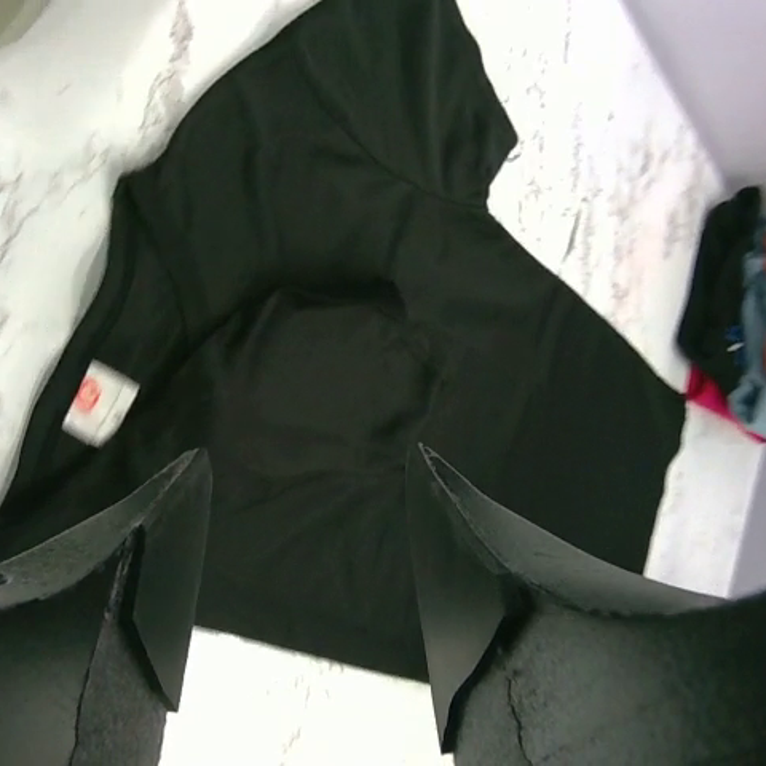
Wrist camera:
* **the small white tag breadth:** 2.4 cm.
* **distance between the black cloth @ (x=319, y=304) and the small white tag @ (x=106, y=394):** 12.7 cm.
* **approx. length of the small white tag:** 3.4 cm.
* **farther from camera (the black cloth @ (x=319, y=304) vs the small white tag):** The black cloth.
